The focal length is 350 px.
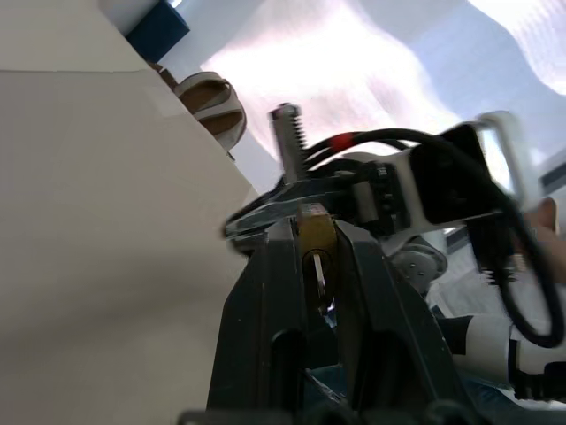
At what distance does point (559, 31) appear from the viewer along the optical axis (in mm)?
1051

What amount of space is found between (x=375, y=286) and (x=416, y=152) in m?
0.126

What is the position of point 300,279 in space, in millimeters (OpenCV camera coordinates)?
(4, 13, 70)

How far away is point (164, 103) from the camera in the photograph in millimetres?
580

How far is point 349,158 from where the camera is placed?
0.198 m

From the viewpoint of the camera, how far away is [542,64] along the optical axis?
108.8 centimetres

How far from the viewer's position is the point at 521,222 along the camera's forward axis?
0.146 metres

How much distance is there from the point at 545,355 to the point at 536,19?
1.194 metres

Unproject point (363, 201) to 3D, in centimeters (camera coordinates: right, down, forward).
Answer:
(4.2, -0.6, 18.0)

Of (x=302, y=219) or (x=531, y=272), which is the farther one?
(x=531, y=272)

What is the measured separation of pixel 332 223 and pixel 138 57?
64.4cm

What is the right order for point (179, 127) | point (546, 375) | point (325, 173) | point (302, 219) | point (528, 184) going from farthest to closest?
point (179, 127) → point (546, 375) → point (325, 173) → point (528, 184) → point (302, 219)

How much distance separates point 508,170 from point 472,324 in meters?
0.241

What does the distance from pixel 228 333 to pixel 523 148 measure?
0.501 feet

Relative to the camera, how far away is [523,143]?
0.151 metres

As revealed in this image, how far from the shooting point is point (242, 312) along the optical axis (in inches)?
2.57

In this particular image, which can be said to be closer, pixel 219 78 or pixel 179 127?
pixel 179 127

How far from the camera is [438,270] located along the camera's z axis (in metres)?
0.279

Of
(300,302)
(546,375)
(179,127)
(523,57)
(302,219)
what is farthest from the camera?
(523,57)

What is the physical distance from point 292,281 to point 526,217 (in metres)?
0.129

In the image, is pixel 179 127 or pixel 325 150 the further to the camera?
pixel 179 127

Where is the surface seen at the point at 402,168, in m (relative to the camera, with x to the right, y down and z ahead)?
(0.063, -0.023, 0.182)

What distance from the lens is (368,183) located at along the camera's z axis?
180mm
